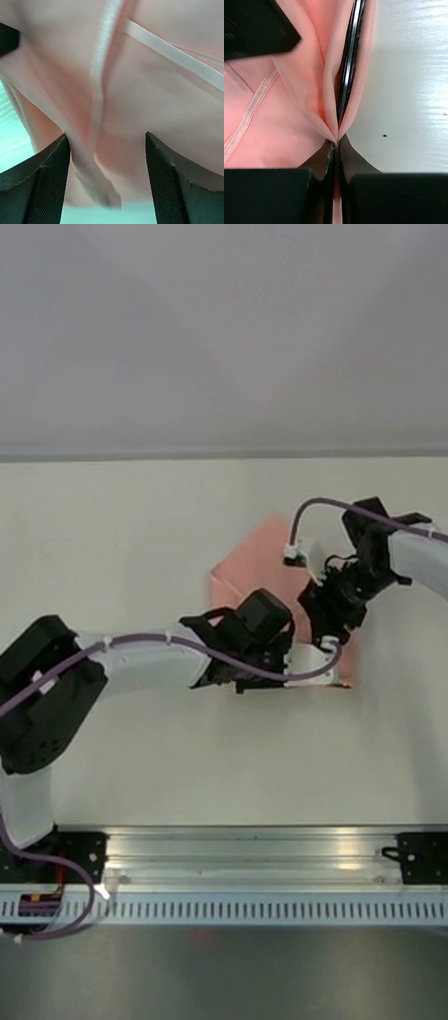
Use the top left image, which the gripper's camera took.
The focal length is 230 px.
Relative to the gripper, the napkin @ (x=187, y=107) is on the right.
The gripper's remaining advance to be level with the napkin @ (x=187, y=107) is 0.7 cm.
